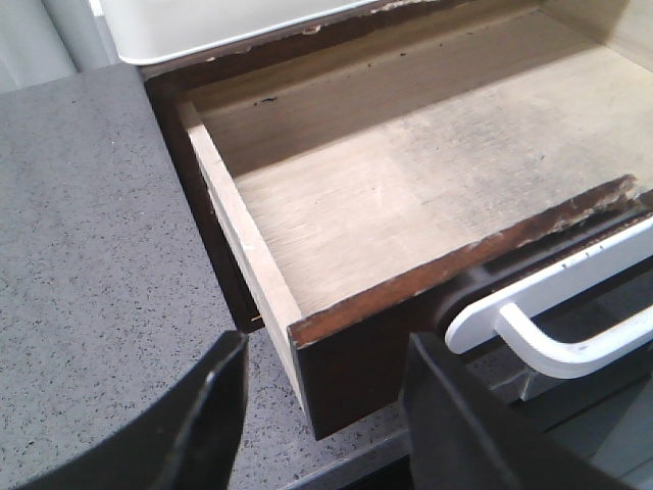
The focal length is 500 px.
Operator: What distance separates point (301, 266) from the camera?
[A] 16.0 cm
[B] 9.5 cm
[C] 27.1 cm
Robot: [C] 27.1 cm
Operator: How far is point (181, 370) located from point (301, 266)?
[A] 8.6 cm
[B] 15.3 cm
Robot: [B] 15.3 cm
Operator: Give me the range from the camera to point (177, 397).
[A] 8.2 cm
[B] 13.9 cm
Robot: [A] 8.2 cm
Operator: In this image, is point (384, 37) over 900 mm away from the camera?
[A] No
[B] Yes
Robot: [A] No
